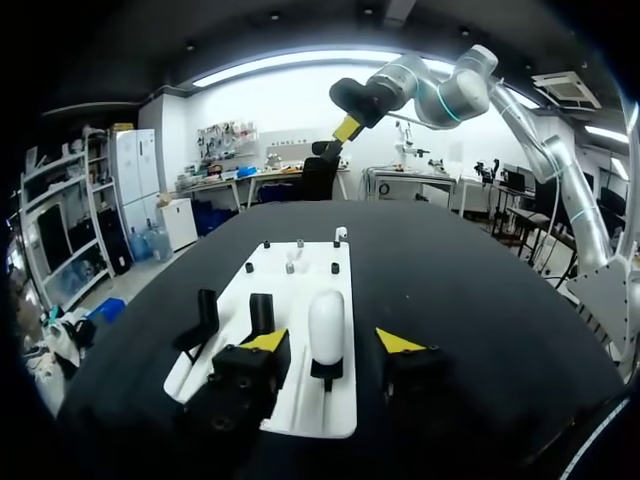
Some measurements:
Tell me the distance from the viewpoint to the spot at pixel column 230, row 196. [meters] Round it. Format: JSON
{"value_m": 2.95}
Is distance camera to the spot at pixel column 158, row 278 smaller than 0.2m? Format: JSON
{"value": false}
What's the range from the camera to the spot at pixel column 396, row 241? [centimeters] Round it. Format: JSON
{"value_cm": 38}
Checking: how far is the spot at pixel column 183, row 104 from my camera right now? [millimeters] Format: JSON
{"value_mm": 2354}
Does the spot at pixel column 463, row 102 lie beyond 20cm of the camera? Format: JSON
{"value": true}
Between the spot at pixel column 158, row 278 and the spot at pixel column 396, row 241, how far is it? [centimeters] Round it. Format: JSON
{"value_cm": 45}
